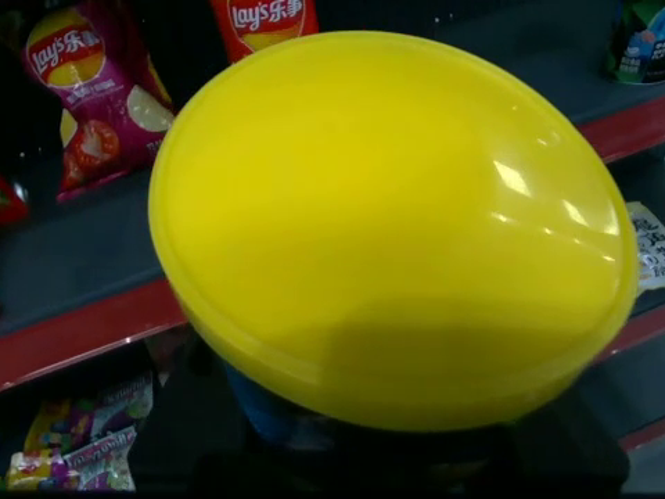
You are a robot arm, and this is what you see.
[INFO] estimated depth of the spot at pixel <87, 405>: 76cm.
[INFO] closer one (the spot at pixel <10, 361>, the spot at pixel <86, 226>): The spot at pixel <10, 361>.
[INFO] est. distance the spot at pixel <144, 399> to the spot at pixel <614, 424>: 98cm.
[INFO] 3D dist the spot at pixel <86, 226> to the spot at pixel <40, 64>: 16cm.
[INFO] viewer distance to the spot at pixel <115, 71>: 43cm.
